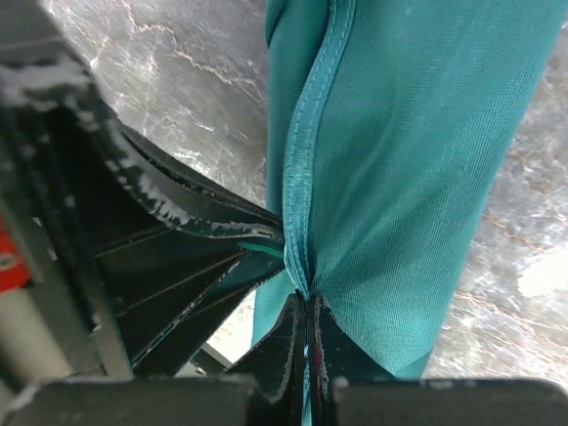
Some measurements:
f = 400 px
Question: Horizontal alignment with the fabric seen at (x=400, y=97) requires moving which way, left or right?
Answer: right

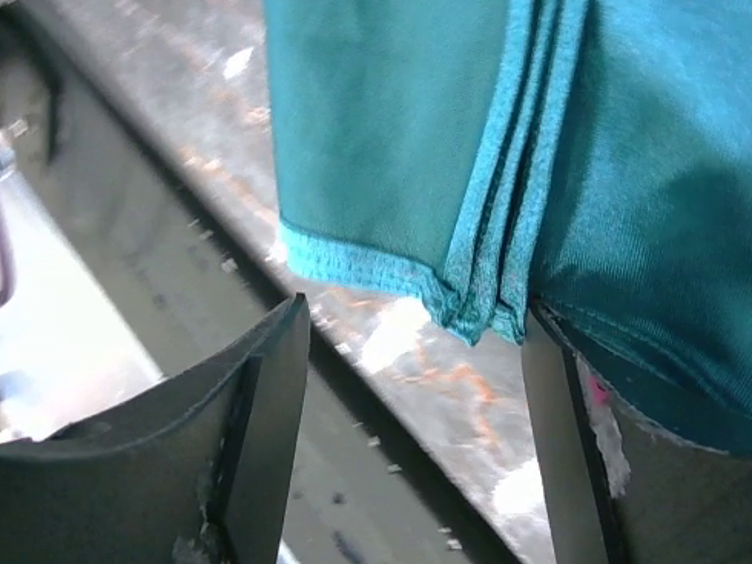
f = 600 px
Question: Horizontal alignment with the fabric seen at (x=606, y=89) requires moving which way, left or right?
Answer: right

